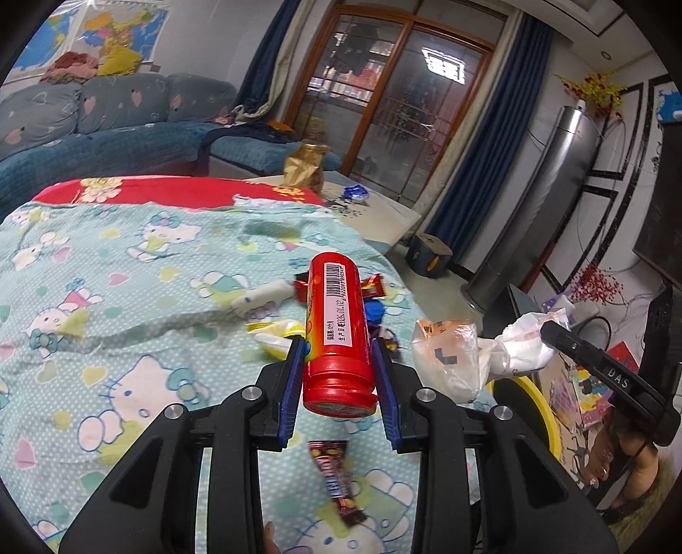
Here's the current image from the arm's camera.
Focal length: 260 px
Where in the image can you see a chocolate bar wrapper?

<335, 473>

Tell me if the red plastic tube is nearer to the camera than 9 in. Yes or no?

yes

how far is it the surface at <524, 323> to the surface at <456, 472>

Close to 8.2 in.

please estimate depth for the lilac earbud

This photo doesn't show any lilac earbud.

